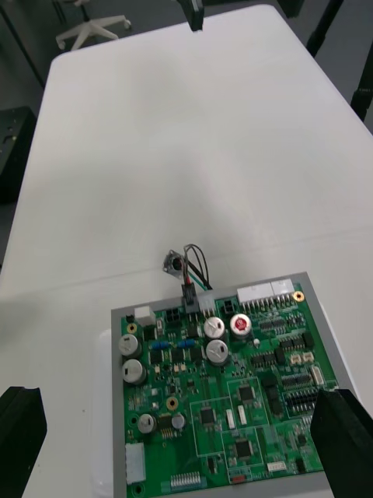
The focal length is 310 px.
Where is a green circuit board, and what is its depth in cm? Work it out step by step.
Position in the image: (259, 412)
Endpoints: (124, 405), (333, 373)
Size in pixels = √((333 - 124)² + (405 - 373)²) = 211 px
True size ≈ 17.2 cm
Depth = focal length × true size / size in pixels = 310 × 17.2 / 211 = 25.3 cm
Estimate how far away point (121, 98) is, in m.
0.79
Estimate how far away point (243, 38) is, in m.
0.86
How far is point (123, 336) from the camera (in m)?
0.27
